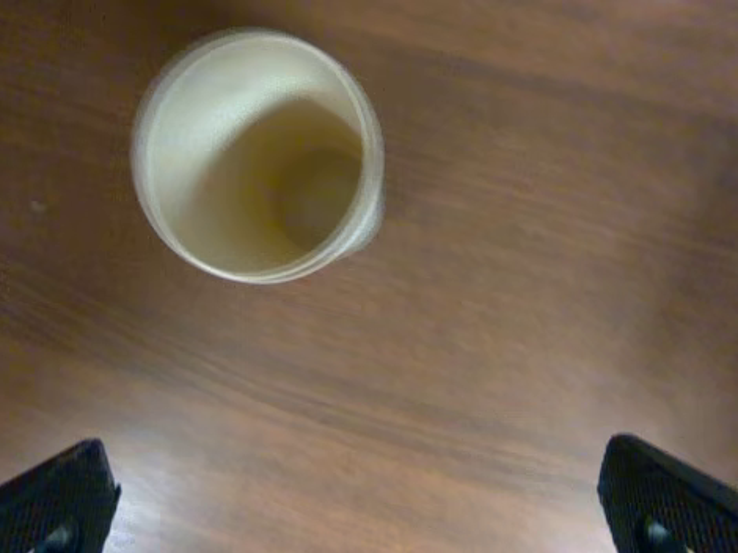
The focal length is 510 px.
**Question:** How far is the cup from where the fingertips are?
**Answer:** about 28.2 centimetres

